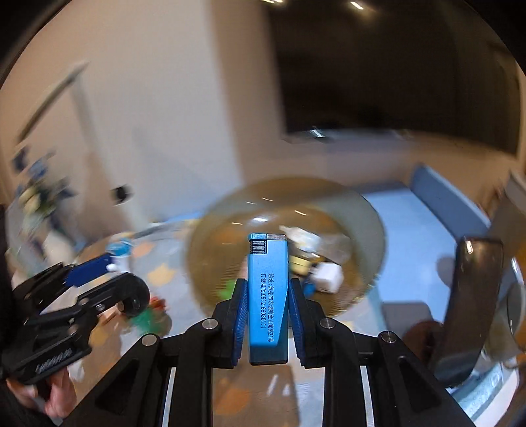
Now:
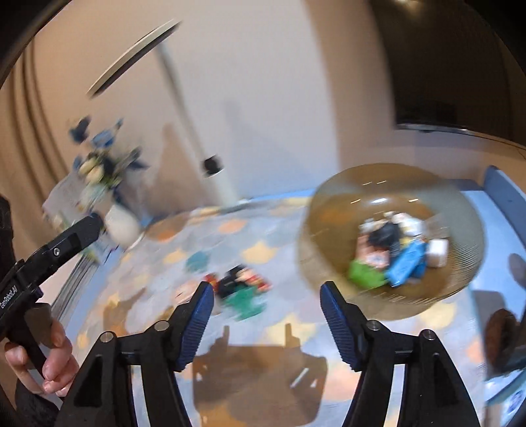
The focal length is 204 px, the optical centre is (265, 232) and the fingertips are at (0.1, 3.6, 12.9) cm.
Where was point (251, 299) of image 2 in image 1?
[150, 319]
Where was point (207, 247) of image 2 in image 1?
[122, 270]
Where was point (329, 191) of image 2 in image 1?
[222, 211]
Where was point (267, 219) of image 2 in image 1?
[170, 241]
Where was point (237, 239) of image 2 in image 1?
[145, 262]
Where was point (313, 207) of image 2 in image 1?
[202, 229]
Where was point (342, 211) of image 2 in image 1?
[237, 229]
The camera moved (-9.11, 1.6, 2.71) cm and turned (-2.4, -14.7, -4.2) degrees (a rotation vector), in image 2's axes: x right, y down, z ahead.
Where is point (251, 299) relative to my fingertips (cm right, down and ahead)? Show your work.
Match in image 1: (150, 319)
Lens distortion: too large to triangulate
Estimated depth: about 26.1 cm
Right of the camera: about -1.9 cm
Down from the camera: about 9.0 cm
Offset = (right, down, depth) - fingertips = (-1.9, 9.0, 26.1) - (0.1, 3.6, 12.9) = (-2.0, 5.4, 13.2) cm
Is that point where the fingertips would close? no
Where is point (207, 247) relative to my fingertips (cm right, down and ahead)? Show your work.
Match in image 1: (122, 270)
Lens distortion: too large to triangulate
Estimated depth: about 37.1 cm
Right of the camera: about -10.9 cm
Down from the camera: about 2.8 cm
Offset = (right, down, depth) - fingertips = (-10.9, 2.8, 37.1) - (0.1, 3.6, 12.9) = (-11.0, -0.8, 24.2) cm
Is that point where the fingertips would close? no
